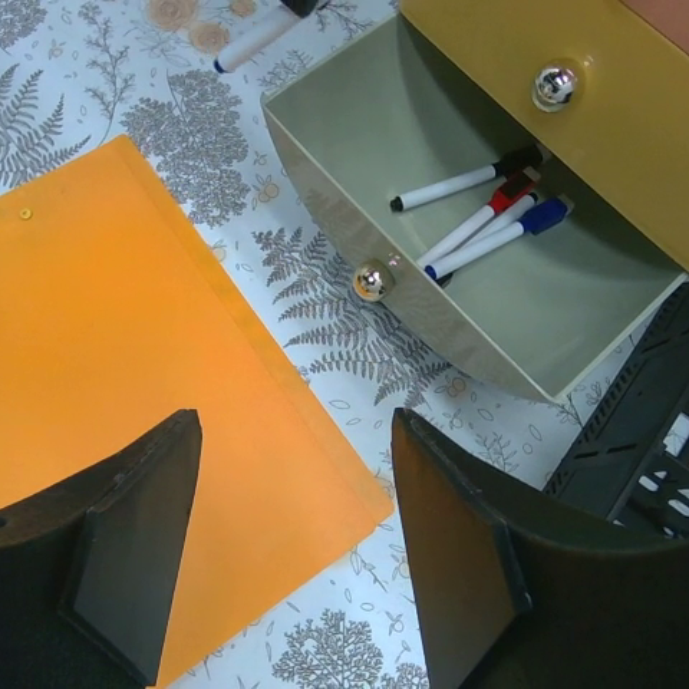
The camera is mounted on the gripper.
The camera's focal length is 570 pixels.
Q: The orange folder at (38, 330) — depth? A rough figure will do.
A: ~35 centimetres.
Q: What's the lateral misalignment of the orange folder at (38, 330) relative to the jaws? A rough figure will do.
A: Left by 16 centimetres.
